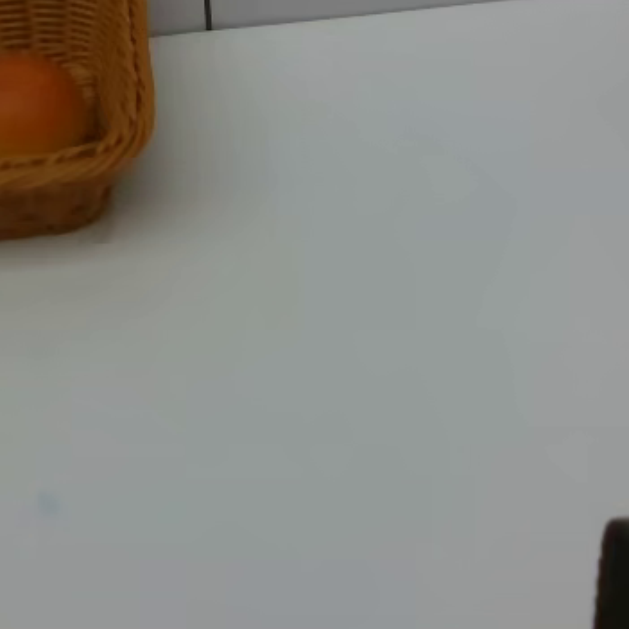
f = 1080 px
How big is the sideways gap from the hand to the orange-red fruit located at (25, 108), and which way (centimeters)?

Left: 8.1 cm.

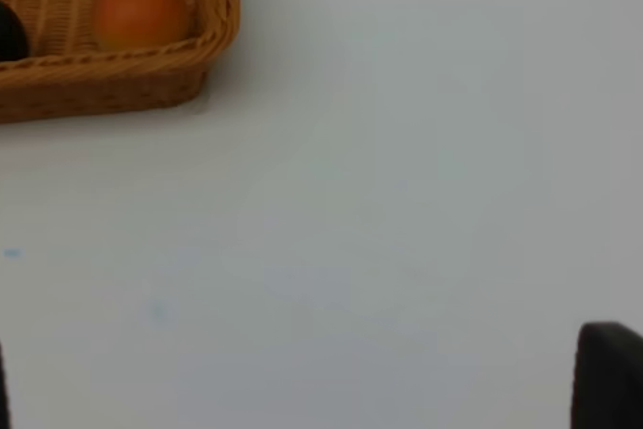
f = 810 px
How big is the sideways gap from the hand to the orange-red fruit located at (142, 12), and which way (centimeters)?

Left: 8.1 cm.

